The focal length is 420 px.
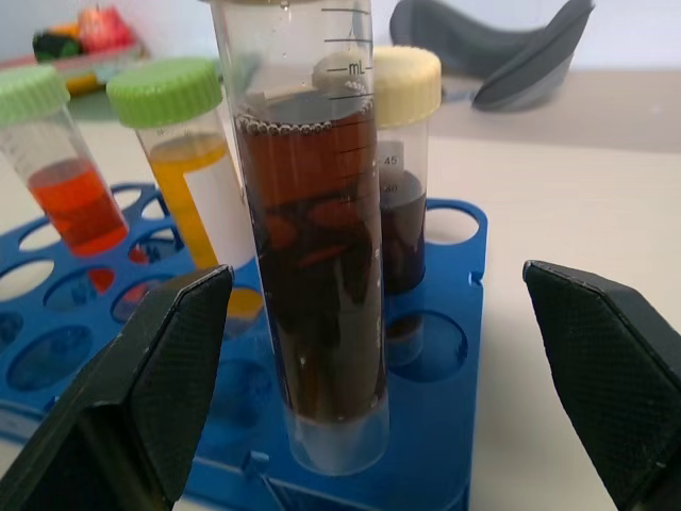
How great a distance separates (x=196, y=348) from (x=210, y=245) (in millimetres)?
94

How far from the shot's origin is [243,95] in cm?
7.6

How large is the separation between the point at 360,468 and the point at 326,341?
38mm

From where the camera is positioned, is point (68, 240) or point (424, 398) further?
point (68, 240)

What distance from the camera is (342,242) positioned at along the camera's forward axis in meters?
0.082

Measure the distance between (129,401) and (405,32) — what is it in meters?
0.479

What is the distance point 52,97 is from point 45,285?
77mm

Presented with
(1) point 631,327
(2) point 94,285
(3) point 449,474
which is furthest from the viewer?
(2) point 94,285

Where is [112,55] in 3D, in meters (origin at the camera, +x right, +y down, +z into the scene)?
(-0.321, -0.289, 0.604)

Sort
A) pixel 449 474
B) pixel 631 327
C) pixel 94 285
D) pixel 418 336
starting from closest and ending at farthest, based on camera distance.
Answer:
1. pixel 631 327
2. pixel 449 474
3. pixel 418 336
4. pixel 94 285

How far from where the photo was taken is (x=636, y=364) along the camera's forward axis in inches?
2.50

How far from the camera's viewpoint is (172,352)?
2.64 inches

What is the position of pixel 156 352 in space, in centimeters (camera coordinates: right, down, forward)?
(-2.6, 1.5, 6.3)

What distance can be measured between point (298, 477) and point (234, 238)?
9.4 cm

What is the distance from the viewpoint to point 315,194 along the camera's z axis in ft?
0.255

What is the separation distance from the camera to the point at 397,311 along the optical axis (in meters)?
0.146

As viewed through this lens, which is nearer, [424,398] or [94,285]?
[424,398]

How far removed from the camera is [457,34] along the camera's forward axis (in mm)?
436

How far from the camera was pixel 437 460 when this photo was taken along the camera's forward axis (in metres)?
0.103

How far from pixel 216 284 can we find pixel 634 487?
8.1cm

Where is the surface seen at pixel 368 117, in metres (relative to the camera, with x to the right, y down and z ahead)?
(0.007, -0.026, 0.080)

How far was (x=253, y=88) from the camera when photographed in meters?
0.075

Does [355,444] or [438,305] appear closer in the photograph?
[355,444]
